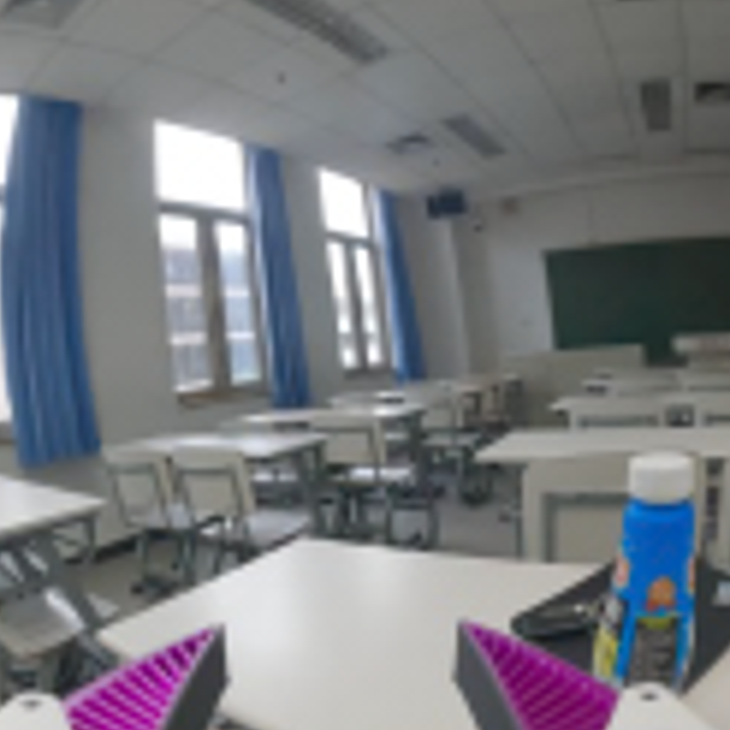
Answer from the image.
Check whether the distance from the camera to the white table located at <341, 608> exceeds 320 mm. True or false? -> true
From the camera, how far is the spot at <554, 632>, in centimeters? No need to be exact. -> around 42 cm
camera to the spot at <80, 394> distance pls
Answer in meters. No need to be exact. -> around 2.65 m
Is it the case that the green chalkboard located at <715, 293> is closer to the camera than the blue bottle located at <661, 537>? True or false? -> false
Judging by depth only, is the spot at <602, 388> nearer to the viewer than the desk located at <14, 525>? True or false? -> false
